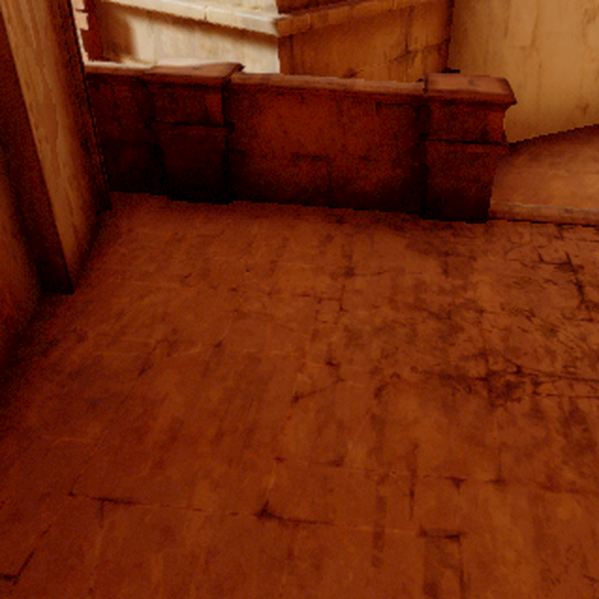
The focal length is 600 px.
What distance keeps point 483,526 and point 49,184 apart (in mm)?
3342

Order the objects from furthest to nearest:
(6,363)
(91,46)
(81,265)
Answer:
(91,46) → (81,265) → (6,363)

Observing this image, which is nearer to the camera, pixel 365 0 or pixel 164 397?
pixel 164 397

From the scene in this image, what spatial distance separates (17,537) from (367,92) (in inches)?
149

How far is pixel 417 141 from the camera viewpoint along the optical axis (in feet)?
16.5

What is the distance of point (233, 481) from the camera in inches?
126

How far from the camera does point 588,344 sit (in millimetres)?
3922

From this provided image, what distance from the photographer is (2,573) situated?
9.51 feet

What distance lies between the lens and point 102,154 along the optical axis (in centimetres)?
570

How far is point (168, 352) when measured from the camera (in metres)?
4.02

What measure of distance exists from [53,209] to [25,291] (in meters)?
0.59

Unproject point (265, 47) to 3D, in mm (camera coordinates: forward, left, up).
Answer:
(5870, 328, 2552)

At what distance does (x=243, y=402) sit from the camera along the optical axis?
3.64 meters

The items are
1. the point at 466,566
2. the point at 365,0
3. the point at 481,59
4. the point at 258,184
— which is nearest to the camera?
the point at 466,566

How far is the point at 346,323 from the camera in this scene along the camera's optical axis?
4.18 meters

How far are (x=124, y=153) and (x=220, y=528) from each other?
3804 mm

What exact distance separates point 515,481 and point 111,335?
267 cm

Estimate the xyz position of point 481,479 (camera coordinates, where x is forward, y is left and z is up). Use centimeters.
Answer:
(314, -95, -91)

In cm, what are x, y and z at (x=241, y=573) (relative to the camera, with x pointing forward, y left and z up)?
(283, 24, -118)

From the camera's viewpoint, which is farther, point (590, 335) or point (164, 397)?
point (590, 335)

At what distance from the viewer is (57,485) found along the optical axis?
3.25m

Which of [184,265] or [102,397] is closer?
[102,397]

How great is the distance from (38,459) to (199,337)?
3.83 ft
